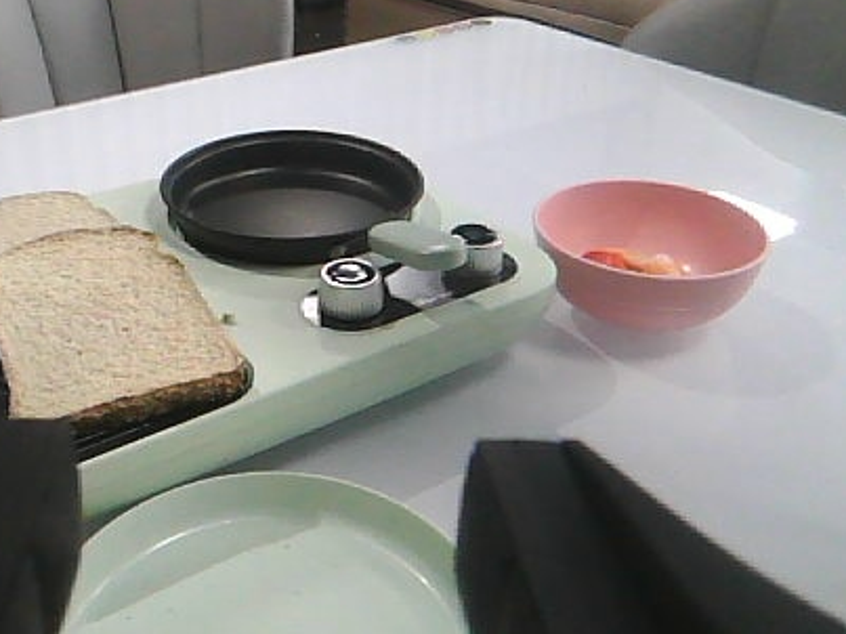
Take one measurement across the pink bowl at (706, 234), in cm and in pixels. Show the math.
Physical size: about 12.1 cm
Edge pixels: (551, 255), (765, 255)
Apparent size = 765 - 551 = 214 px
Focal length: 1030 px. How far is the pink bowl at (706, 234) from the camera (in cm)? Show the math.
Distance = focal length * physical size / apparent size = 1030 * 12.1 / 214 = 58.2 cm
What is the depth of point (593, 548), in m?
0.093
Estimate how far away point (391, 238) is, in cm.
53.6
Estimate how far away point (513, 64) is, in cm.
108.4
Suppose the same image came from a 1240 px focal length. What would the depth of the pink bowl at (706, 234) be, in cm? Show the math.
Distance = focal length * physical size / apparent size = 1240 * 12.1 / 214 = 70.1 cm
